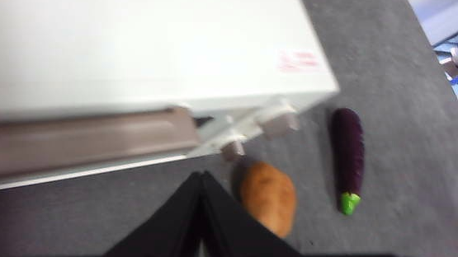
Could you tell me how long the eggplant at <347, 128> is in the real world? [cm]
15.9
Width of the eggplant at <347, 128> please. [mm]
40
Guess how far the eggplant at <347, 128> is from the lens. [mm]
574
